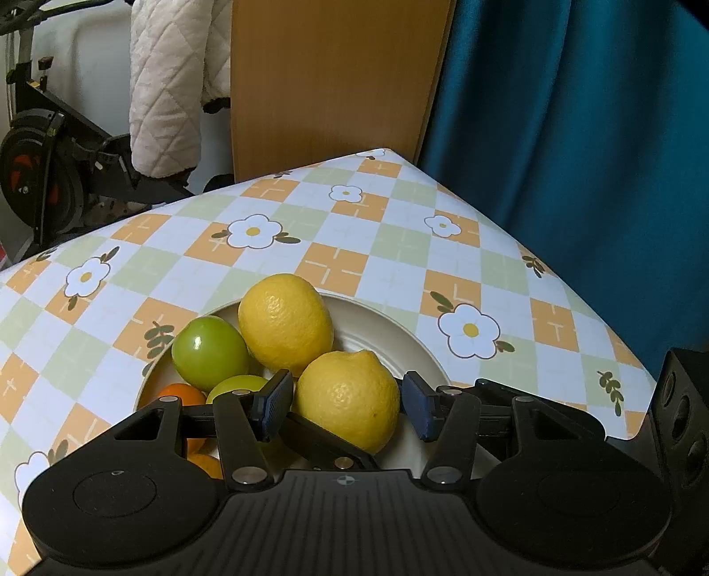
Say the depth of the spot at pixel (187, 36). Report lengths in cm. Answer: 39.9cm
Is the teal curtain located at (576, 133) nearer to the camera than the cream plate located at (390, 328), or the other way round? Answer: the cream plate
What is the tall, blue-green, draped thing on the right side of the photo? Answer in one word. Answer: Curtain
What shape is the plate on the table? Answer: The plate is round.
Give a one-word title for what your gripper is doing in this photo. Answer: Grasping
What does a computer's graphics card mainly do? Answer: It renders images for display
